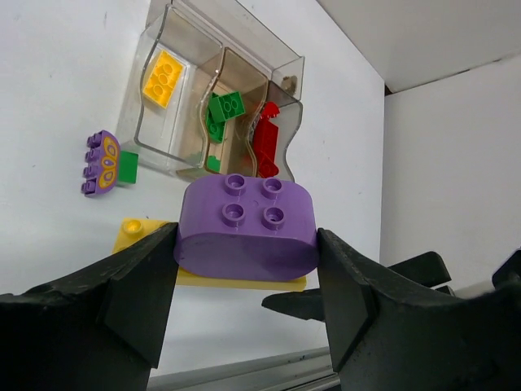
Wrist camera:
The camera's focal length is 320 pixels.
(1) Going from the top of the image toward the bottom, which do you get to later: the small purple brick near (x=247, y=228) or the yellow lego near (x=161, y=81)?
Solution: The small purple brick.
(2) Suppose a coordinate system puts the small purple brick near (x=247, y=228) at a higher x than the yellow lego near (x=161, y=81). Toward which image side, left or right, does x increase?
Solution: Right.
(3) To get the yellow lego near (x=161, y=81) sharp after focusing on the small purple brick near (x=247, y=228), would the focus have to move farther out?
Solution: Yes.
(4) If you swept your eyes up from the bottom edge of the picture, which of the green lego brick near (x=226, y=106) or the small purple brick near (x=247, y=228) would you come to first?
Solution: The small purple brick.
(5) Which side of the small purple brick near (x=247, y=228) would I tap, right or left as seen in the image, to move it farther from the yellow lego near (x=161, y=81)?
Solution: Left.
